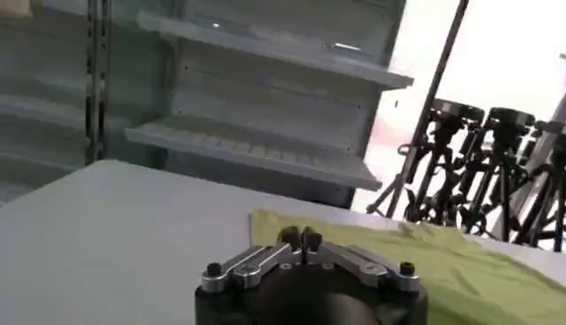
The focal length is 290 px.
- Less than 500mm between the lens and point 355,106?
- No.
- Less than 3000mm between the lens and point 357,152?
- Yes.
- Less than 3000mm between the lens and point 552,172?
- Yes.
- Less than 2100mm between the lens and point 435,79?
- Yes.
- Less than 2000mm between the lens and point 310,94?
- Yes.
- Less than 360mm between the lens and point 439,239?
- No.
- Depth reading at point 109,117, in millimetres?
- 883mm.
